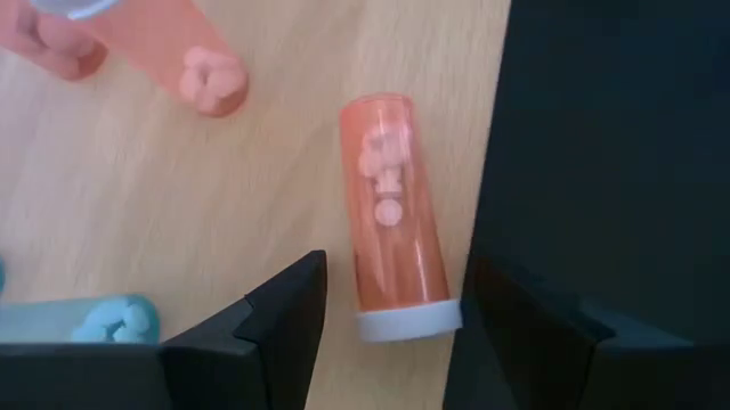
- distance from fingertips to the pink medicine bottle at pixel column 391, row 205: 2.0 cm.
